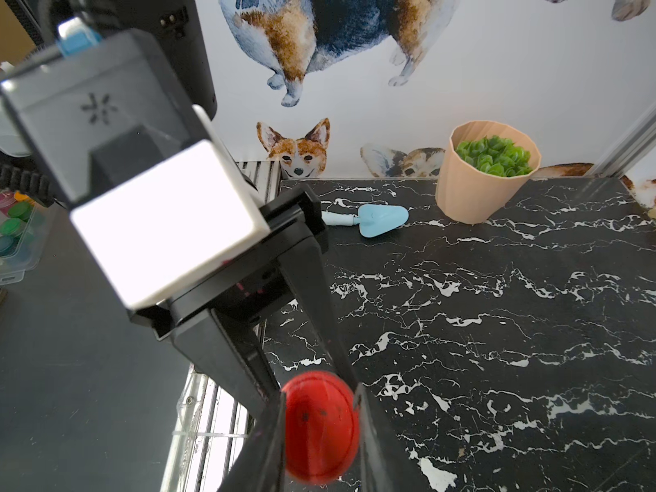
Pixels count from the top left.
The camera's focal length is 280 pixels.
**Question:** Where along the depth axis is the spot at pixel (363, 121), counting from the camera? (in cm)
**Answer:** Close to 53.4 cm.

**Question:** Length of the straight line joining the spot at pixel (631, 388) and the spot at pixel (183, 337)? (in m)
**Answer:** approx 0.538 m

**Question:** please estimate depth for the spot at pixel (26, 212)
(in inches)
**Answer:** The camera is 18.4 in from the spot at pixel (26, 212).

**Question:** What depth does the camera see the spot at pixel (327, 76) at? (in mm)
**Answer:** It's about 470 mm away.

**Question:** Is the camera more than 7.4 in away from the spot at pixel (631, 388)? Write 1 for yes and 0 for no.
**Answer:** 1

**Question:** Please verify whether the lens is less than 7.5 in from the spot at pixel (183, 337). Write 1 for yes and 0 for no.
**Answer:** 1

